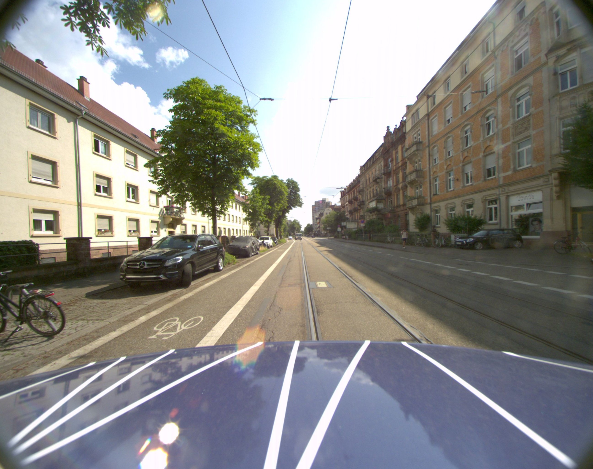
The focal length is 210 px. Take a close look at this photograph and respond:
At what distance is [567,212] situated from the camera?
13691 millimetres

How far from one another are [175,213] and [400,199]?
3393 centimetres

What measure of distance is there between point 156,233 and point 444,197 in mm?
32678

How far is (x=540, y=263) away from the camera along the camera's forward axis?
956 centimetres

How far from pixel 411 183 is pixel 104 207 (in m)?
35.5

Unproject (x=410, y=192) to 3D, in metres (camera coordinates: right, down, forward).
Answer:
(17.40, -6.77, 32.22)

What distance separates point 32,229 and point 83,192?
3.87m

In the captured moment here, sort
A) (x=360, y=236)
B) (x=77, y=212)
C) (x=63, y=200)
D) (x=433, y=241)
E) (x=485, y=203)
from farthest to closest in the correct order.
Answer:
1. (x=360, y=236)
2. (x=485, y=203)
3. (x=433, y=241)
4. (x=77, y=212)
5. (x=63, y=200)

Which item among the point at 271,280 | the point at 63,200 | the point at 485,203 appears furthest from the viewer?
the point at 485,203

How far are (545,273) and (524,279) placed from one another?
6.67ft

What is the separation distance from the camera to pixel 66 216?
43.3ft

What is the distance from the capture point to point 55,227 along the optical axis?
41.8 feet

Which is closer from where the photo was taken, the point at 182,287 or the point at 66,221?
the point at 182,287

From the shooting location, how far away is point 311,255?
1590 cm

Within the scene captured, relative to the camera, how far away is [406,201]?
34378 mm

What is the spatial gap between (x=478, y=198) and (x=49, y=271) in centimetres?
2940

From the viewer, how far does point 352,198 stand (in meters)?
68.9

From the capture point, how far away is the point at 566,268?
8.54 metres

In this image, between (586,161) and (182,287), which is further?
(586,161)

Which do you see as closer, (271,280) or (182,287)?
(182,287)

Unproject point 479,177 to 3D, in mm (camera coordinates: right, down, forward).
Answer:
(17289, -5628, 19760)

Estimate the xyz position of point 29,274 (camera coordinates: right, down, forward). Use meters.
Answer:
(-8.68, 1.23, 6.75)

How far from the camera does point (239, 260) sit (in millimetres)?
15571
